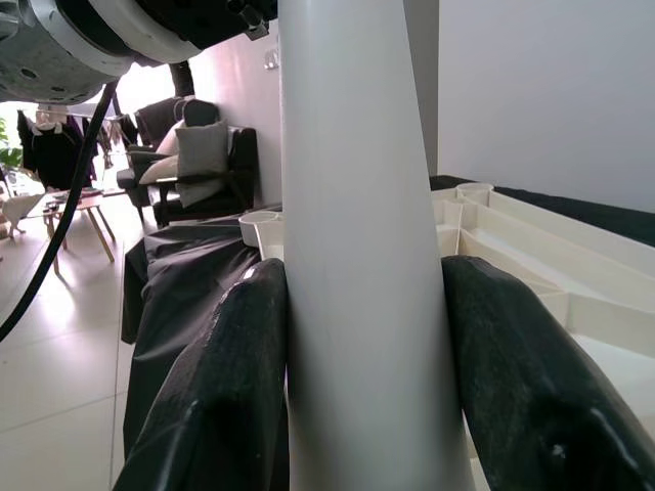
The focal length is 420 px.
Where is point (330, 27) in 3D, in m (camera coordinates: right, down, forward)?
(0.001, -0.048, 0.093)

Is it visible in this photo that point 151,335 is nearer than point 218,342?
No

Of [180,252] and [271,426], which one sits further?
[180,252]

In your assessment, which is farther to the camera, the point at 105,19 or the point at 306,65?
the point at 105,19

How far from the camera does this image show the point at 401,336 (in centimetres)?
7.8

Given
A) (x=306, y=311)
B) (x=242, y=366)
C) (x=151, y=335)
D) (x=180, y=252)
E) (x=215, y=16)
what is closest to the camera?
(x=242, y=366)

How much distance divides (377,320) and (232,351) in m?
0.028

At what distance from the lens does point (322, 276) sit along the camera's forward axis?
83 millimetres

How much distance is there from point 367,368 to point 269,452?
0.072 ft

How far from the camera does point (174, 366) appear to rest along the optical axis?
0.211ft

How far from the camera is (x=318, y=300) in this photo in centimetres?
8.2

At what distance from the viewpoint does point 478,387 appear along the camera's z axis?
7.0cm

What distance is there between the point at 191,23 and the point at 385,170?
10.8 centimetres

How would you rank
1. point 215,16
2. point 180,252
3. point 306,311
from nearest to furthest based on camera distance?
point 306,311 < point 215,16 < point 180,252

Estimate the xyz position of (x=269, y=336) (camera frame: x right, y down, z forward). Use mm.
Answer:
(-10, 16, 71)

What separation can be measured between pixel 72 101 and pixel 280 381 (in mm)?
196

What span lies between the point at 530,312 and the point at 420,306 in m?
0.021

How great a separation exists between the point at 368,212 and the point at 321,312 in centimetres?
2.2

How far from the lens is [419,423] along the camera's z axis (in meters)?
0.075

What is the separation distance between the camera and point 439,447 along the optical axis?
7.5 cm

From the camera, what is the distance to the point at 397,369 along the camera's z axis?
0.250ft

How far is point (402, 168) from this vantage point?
88mm

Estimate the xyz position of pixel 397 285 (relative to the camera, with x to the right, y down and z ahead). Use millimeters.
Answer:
(13, 9, 80)
